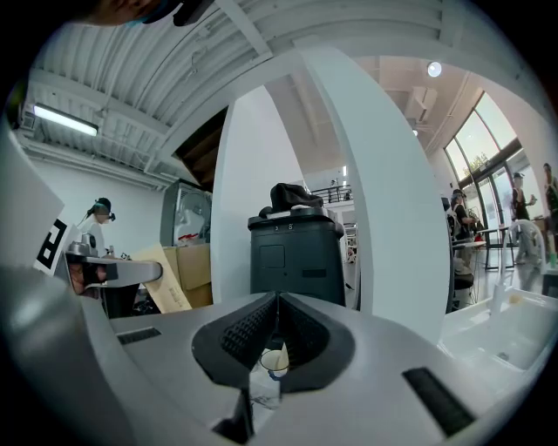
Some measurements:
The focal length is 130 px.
[request] Can you tell me which is farther away, point (184,188) or point (306,213)?
[reply] Point (184,188)
[request] Give me the range from the camera to point (308,232).
[reply] 65.0 centimetres
[request] Please report the distance between the lens and point (377,292).
[reply] 23.4 centimetres
